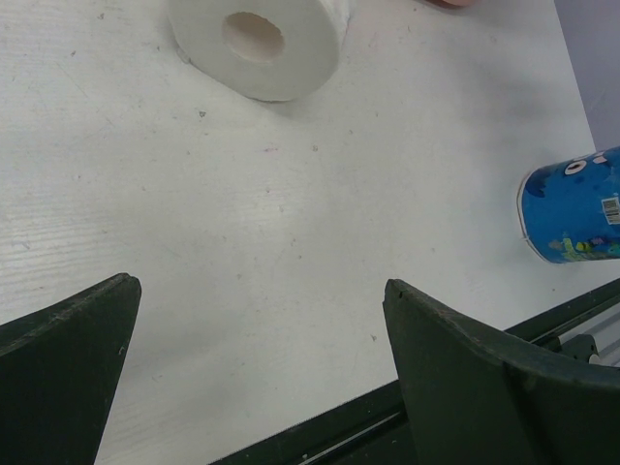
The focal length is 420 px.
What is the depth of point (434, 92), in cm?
41.8
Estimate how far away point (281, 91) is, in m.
0.292
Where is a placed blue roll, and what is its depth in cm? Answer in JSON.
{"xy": [600, 205], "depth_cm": 38.4}
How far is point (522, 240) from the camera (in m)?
0.450
